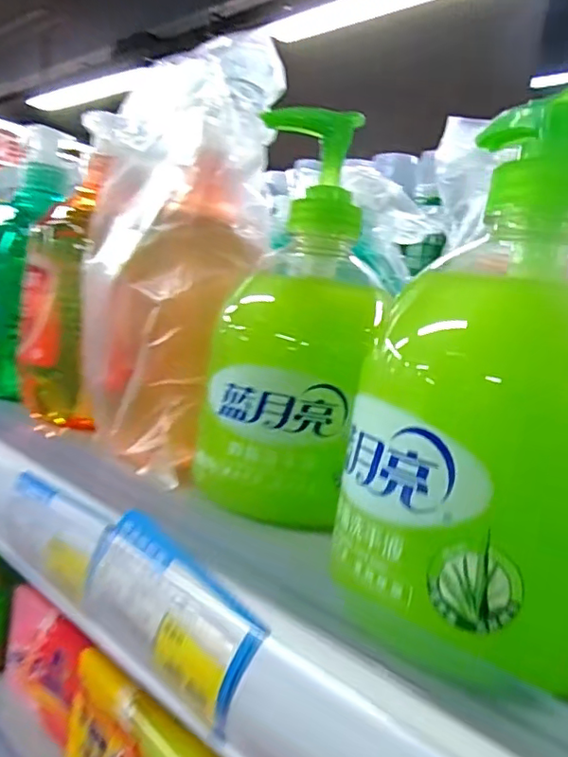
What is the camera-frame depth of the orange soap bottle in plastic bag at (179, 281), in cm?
28.0
